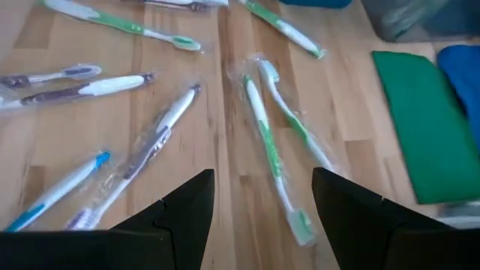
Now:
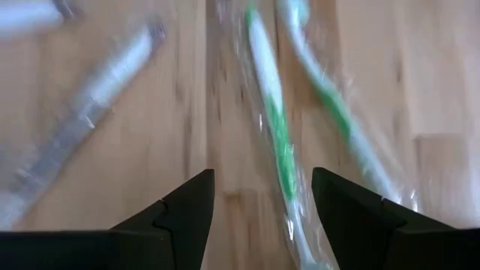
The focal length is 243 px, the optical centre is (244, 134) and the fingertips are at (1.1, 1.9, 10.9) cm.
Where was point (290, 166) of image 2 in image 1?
[275, 159]
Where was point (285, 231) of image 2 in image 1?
[277, 197]
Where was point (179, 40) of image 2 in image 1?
[208, 93]
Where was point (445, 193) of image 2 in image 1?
[365, 173]
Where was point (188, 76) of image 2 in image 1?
[214, 112]
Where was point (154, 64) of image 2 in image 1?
[195, 106]
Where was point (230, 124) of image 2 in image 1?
[240, 137]
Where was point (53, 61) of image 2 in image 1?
[139, 105]
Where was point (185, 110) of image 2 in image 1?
[214, 131]
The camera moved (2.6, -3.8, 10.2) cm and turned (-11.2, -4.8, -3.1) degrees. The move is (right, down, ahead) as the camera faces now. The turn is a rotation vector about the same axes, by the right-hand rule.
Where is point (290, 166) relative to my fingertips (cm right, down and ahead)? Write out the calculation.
Match in image 1: (275, 159)
Lens distortion: small
Without the rotation = (275, 159) rotated by (11.2, 4.8, 3.1) degrees = (296, 114)
Parallax in y = 114 - 166 = -52 px
Pixels from centre = 114 - 134 = -20 px
Depth = (focal length * move down - pixels from centre * move ahead) / parallax = (243 * (-3.8) - (-20) * 10.2) / (-52) = (-923.4 - (-204)) / (-52) = -719.4 / (-52) = 13.8 cm
Right of the camera = (x - centre x) * depth / focal length = (290 - 244) * 13.8 / 243 = 2.6 cm
Down from the camera = (y - centre y) * depth / focal length = (166 - 134) * 13.8 / 243 = 1.8 cm
From the fingertips = (right, down, depth) - fingertips = (2.6, 1.8, 13.8) - (1.1, 1.9, 10.9) = (1.5, -0.1, 2.9) cm
Would the fingertips close on that exact spot? no
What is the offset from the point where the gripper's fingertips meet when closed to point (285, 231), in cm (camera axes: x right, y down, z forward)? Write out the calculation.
Match in image 1: (277, 197)
Lens distortion: small
Without the rotation = (277, 197) rotated by (11.2, 4.8, 3.1) degrees = (295, 151)
Parallax in y = 151 - 231 = -80 px
Pixels from centre = 151 - 134 = 17 px
Depth = (focal length * move down - pixels from centre * move ahead) / parallax = (243 * (-3.8) - 17 * 10.2) / (-80) = (-923.4 - 173.4) / (-80) = -1096.8 / (-80) = 13.7 cm
Right of the camera = (x - centre x) * depth / focal length = (285 - 244) * 13.7 / 243 = 2.3 cm
Down from the camera = (y - centre y) * depth / focal length = (231 - 134) * 13.7 / 243 = 5.5 cm
From the fingertips = (right, down, depth) - fingertips = (2.3, 5.5, 13.7) - (1.1, 1.9, 10.9) = (1.2, 3.6, 2.8) cm
Would the fingertips close on that exact spot? no
